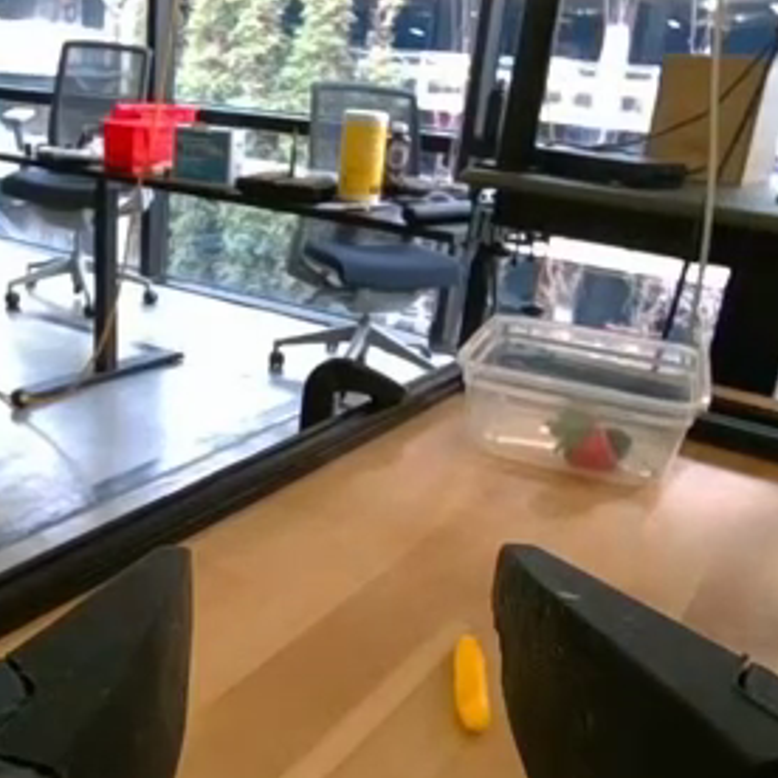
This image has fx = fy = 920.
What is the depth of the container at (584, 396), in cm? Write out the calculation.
Physical span ≈ 14.5 cm
Edge pixels: (467, 382), (692, 419)
Span in pixels = √((692 − 467)² + (419 − 382)²) = 228 px
Distance = focal length × physical span / span in pixels = 920 × 14.5 / 228 = 58.5 cm
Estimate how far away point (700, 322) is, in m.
0.981
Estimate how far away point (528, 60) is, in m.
1.122
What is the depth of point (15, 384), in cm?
309.9
